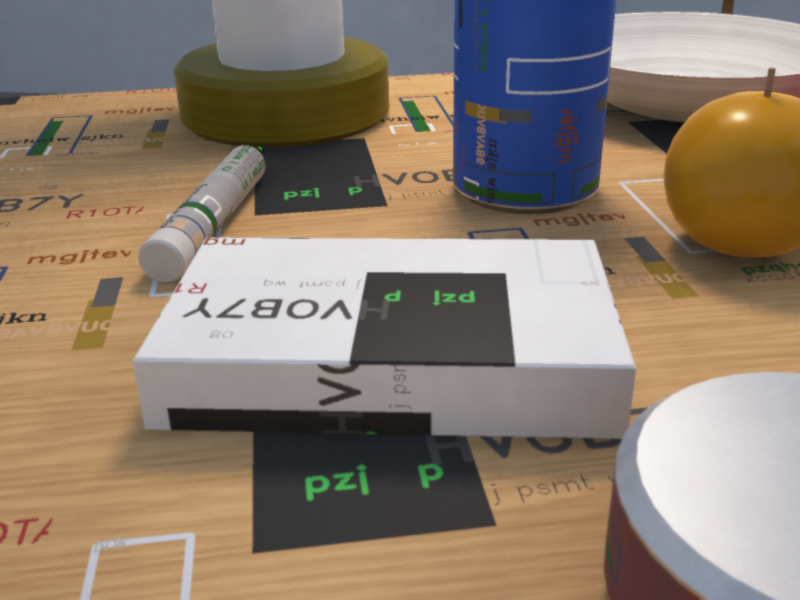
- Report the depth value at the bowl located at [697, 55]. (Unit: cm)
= 56.8
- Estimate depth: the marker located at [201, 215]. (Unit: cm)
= 35.0
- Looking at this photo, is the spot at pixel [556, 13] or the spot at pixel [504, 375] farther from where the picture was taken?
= spot at pixel [556, 13]
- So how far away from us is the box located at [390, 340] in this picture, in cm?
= 24.6
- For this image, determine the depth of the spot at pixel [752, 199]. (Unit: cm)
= 30.9
